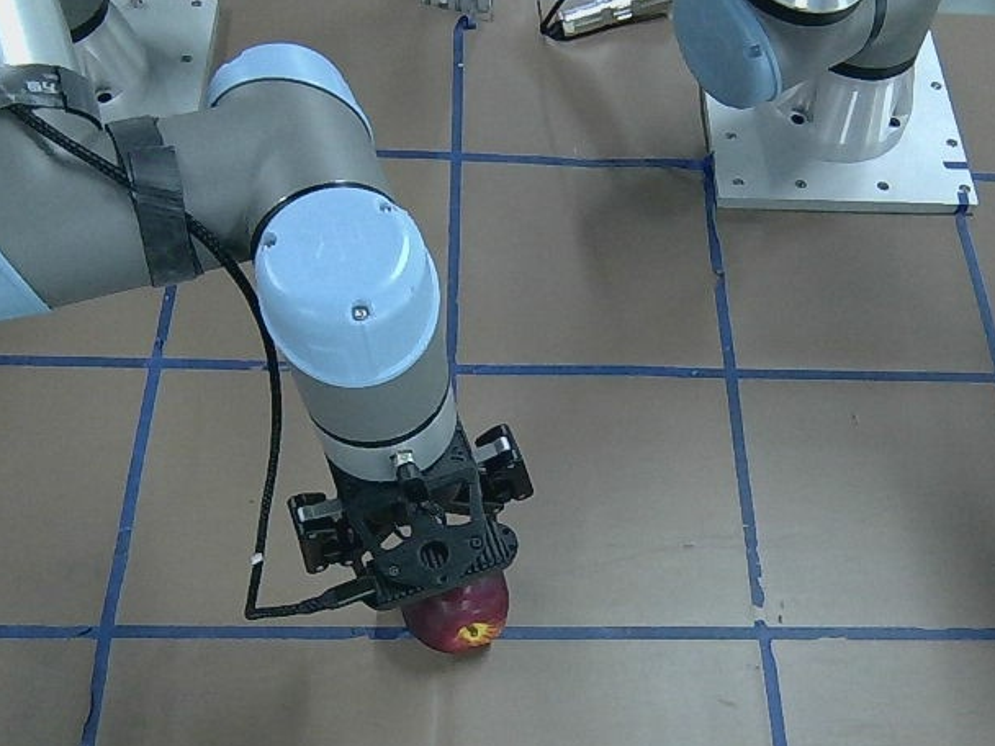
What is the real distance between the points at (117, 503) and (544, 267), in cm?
41.9
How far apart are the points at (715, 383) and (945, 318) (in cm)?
22.8
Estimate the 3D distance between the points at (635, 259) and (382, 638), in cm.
42.5
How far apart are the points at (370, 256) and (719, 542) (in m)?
0.494
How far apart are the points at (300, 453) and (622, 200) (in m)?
0.397
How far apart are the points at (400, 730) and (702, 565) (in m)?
0.265
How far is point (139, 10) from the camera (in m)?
1.152
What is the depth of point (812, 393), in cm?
97.7
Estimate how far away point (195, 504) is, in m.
0.900
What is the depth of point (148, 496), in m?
0.898
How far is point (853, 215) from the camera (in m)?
1.085
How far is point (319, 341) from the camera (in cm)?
48.6
